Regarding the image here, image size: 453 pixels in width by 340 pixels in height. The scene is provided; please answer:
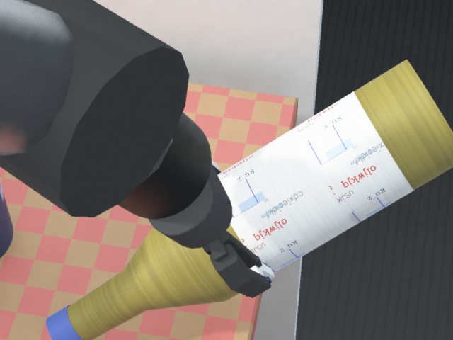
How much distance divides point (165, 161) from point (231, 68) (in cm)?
41.4

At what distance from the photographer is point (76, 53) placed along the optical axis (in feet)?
1.59

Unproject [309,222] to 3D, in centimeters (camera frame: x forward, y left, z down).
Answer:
(74.0, -5.3, 3.3)

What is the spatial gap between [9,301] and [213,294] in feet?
0.57

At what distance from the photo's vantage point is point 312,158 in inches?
28.93

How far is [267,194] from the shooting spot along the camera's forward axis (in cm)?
73.9

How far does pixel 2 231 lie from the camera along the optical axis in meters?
0.85

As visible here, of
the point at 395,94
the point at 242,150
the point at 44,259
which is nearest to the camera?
the point at 395,94

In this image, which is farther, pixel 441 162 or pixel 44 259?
pixel 44 259

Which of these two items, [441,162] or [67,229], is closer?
[441,162]

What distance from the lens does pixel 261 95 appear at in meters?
0.96

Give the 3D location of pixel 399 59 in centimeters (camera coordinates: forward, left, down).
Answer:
(214.2, -32.0, -20.5)

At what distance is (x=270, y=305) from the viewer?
1.31m

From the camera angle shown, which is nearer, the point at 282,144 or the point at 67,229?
the point at 282,144

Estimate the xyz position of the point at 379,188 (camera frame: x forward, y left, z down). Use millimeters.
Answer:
(735, -97, 12)

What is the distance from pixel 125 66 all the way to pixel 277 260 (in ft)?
0.98

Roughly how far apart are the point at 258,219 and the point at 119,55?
274mm

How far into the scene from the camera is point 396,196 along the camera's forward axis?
0.75 meters

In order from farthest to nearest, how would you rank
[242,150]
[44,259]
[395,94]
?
[242,150]
[44,259]
[395,94]

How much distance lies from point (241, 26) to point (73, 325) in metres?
0.30

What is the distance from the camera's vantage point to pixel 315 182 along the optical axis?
733 millimetres

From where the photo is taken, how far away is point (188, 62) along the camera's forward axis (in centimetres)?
99.7

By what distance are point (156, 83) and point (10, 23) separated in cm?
9.1
